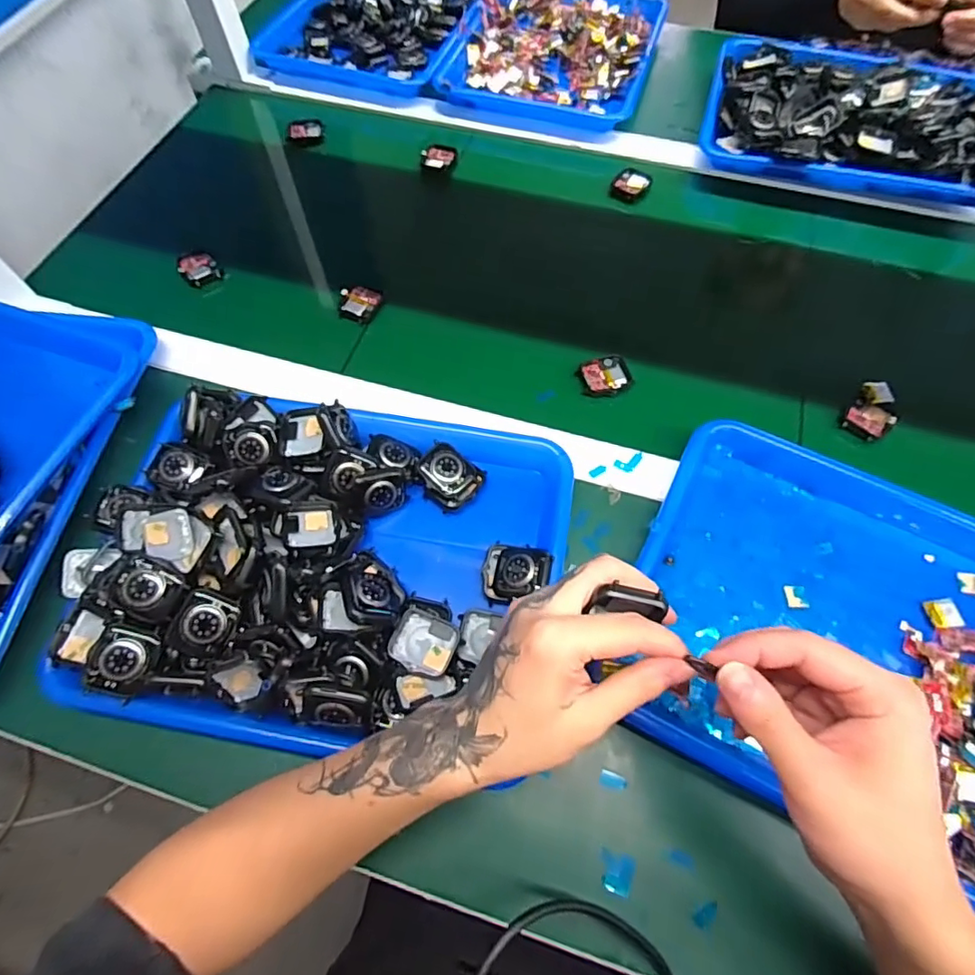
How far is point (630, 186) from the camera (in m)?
0.624
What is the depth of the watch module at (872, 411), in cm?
47.9
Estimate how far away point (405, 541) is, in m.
0.367
